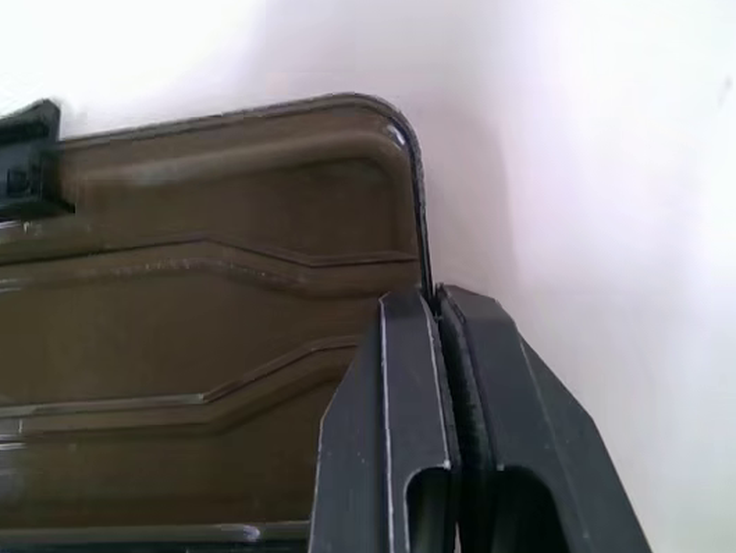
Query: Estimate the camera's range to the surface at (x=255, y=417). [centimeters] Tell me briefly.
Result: Looks like 10.2cm.
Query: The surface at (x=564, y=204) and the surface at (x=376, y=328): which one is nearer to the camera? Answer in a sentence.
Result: I'd say the surface at (x=376, y=328).
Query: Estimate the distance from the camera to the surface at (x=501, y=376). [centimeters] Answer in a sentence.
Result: I'd estimate 6.7cm.
